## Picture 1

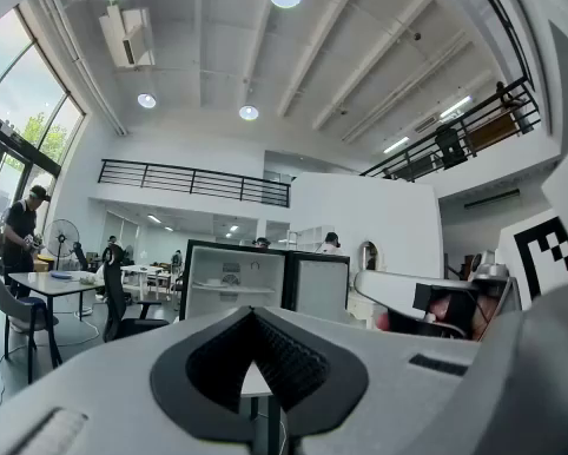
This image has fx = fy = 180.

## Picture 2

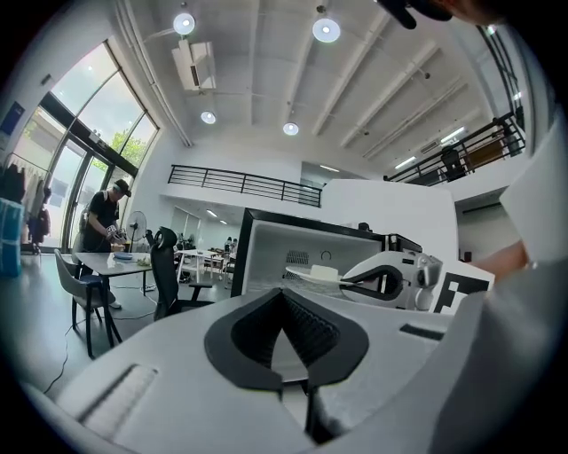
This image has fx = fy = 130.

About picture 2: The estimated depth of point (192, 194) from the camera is 4.22 m.
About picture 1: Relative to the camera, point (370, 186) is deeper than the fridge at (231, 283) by 1.94 m.
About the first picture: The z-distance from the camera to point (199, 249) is 0.62 m.
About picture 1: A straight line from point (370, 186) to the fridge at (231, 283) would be 2.72 m long.
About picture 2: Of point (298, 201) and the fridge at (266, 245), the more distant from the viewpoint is point (298, 201).
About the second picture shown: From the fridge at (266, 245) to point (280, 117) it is 5.74 m.
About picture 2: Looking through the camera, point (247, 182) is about 4.66 m away.
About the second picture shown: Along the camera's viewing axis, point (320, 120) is 4.34 m out.
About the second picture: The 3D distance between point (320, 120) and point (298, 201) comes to 3.34 m.
